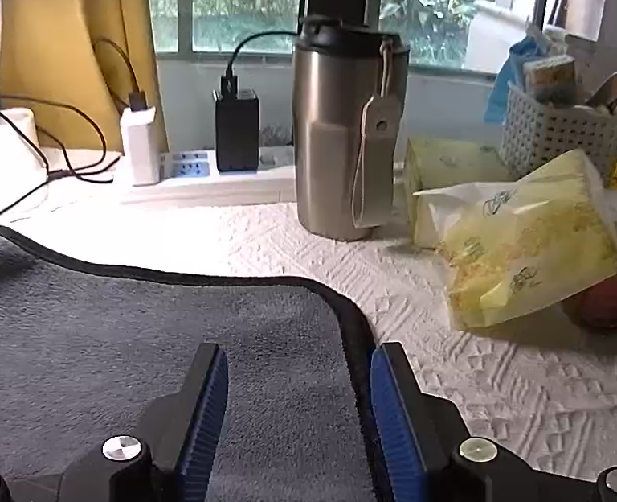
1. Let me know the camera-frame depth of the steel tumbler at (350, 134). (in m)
About 0.344 m.
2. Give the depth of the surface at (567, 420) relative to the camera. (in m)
About 0.244 m.
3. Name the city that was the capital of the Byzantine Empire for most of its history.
Constantinople
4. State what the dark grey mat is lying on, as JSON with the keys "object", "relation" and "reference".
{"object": "dark grey mat", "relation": "on", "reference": "white textured cloth"}
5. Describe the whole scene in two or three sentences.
A table covered with a white textured cloth stands by a window, with a dark grey fabric mat in the foreground. A metal tumbler, a power strip with chargers, yellow packaging and a pale basket are arranged towards the back. Two gripper fingers with blue ridged inner faces reach in from the bottom.
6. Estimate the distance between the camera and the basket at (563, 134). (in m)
About 0.380 m.
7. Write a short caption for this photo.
A robot gripper reaches over a table by a window with a metal tumbler, chargers and yellow packaging on it.
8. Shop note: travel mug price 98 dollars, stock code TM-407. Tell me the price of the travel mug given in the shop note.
The travel mug is priced at 98 dollars.
